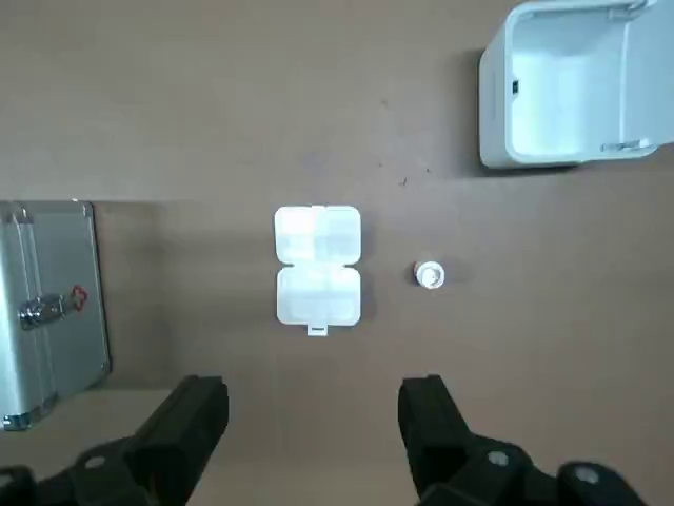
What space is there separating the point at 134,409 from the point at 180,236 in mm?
270

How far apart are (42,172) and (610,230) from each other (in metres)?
0.757

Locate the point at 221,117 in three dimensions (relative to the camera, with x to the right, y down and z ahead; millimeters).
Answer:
(-154, -181, 527)

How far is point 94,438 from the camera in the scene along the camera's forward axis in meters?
0.606

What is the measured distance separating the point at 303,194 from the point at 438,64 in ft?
0.763

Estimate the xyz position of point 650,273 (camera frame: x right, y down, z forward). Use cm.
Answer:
(39.9, 2.1, 51.9)

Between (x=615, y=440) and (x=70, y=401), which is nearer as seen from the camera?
(x=615, y=440)

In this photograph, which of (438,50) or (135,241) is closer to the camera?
(438,50)

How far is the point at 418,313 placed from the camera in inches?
21.54

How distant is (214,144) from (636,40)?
0.486m

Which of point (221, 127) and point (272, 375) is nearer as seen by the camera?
point (221, 127)

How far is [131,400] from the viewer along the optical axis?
1.946ft

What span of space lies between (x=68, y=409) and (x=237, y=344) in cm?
28.3

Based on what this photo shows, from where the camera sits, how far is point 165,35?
1.694ft

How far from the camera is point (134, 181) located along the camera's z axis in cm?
54.6

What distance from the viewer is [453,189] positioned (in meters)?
0.522

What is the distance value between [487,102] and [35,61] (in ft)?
1.894

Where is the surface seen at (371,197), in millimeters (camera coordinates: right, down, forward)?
(40, -77, 530)

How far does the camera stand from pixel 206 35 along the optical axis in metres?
0.513

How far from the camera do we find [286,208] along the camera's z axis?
1.695 ft

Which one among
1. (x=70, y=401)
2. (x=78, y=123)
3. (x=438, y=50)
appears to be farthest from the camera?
(x=70, y=401)

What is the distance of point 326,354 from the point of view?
564 mm

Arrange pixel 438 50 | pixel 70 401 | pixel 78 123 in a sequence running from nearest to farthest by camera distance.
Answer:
pixel 438 50
pixel 78 123
pixel 70 401
